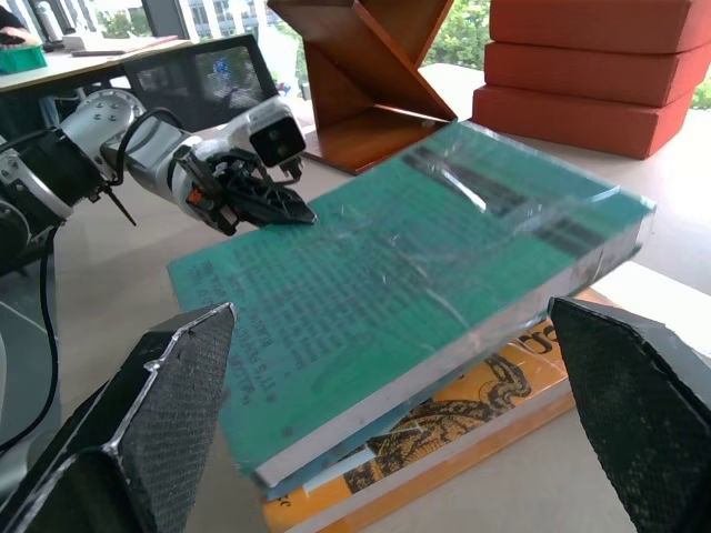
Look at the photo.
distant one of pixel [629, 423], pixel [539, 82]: pixel [539, 82]
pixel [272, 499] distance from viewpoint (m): 0.191
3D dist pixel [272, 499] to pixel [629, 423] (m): 0.163
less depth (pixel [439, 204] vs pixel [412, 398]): pixel [412, 398]
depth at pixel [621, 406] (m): 0.074
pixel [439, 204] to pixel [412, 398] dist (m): 0.128
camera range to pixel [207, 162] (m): 0.333
